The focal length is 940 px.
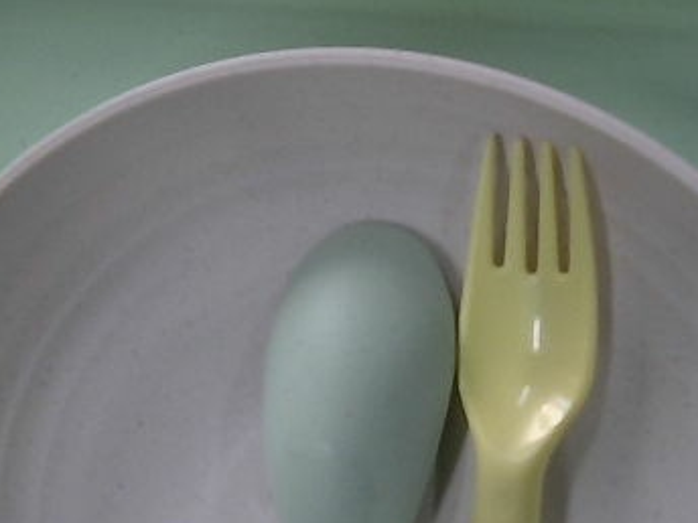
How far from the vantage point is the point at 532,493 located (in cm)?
16.5

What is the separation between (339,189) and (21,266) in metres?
0.060

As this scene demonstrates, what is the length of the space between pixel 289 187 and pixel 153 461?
0.062 meters

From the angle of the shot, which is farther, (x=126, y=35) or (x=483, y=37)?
(x=126, y=35)

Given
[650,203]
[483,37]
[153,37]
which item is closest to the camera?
[650,203]

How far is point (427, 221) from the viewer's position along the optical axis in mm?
169

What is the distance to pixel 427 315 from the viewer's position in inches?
6.51

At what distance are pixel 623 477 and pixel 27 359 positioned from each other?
0.114 metres

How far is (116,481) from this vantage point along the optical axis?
0.633 ft

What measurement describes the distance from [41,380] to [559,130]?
0.361 feet

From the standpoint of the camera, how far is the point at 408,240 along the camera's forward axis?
169 millimetres

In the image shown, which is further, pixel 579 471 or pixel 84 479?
pixel 84 479

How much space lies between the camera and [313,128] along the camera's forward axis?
0.165m

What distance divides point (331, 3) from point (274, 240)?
47mm

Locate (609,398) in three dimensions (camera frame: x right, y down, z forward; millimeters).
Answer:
(47, 25, 165)

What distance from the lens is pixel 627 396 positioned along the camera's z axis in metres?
0.164

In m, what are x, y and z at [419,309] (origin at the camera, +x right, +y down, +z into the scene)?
(0.012, 0.008, 0.165)

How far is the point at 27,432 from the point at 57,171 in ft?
0.182

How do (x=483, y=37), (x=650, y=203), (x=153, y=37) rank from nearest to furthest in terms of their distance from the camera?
(x=650, y=203)
(x=483, y=37)
(x=153, y=37)

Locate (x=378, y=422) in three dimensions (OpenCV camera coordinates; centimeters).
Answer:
(0.5, 2.8, 16.3)

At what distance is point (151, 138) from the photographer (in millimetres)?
167

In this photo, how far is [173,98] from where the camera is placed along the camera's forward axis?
6.33 inches

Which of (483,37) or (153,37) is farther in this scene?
(153,37)
